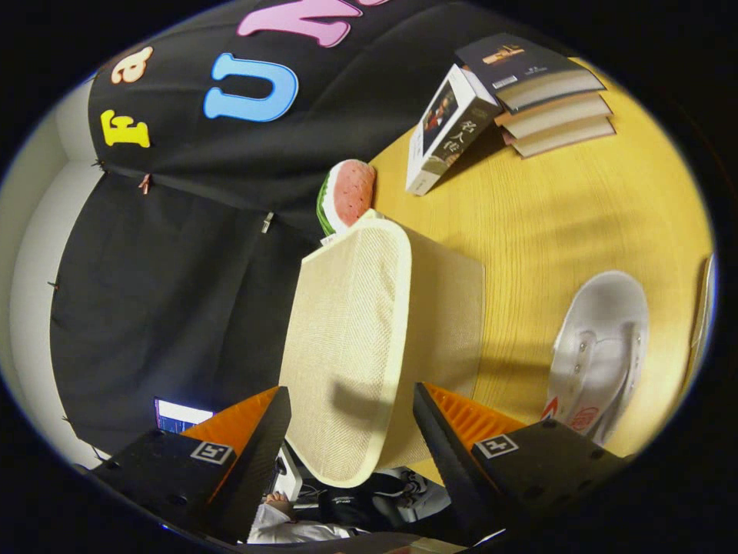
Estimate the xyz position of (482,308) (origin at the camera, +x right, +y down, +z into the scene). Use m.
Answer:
(0.132, 0.040, 0.271)

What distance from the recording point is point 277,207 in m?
1.060

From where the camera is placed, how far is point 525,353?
0.219 m

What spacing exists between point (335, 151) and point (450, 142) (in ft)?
1.798

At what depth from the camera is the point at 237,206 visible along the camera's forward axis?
1072 mm

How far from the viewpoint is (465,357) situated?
0.790 ft

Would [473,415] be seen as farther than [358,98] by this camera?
No

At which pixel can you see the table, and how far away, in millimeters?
[546, 223], 233 millimeters

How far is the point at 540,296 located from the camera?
0.223 metres

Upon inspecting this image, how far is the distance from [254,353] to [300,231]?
0.704m

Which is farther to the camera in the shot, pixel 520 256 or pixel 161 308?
pixel 161 308

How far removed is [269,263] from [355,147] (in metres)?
0.713

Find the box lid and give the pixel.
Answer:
(346, 338)

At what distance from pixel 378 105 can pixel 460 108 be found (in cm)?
42.3

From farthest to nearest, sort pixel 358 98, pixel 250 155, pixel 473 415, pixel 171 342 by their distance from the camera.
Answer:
1. pixel 171 342
2. pixel 250 155
3. pixel 358 98
4. pixel 473 415

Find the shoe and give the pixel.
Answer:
(596, 346)

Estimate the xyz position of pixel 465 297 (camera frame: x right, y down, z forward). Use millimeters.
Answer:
(101, 23, 249)

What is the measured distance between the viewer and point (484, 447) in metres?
0.063

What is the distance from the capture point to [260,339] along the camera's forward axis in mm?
1041

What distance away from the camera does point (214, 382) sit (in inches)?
35.83
